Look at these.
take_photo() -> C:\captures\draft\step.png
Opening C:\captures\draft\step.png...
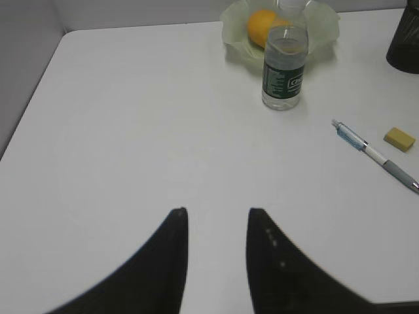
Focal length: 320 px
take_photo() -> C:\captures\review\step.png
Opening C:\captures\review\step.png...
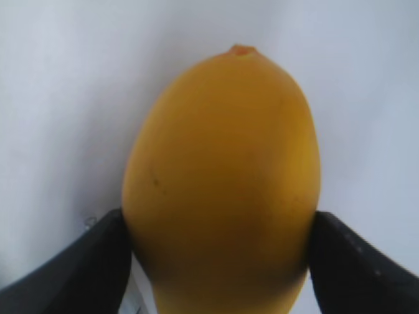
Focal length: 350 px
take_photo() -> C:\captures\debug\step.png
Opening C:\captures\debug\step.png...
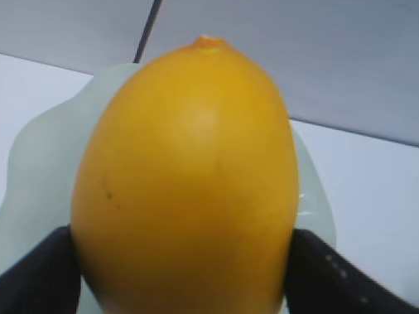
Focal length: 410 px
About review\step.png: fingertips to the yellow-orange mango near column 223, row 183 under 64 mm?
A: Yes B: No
A
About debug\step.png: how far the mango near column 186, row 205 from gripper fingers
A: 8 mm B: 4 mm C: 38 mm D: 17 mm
C
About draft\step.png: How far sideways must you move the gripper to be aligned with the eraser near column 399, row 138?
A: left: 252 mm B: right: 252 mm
B
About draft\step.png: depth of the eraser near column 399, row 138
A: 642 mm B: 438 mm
B
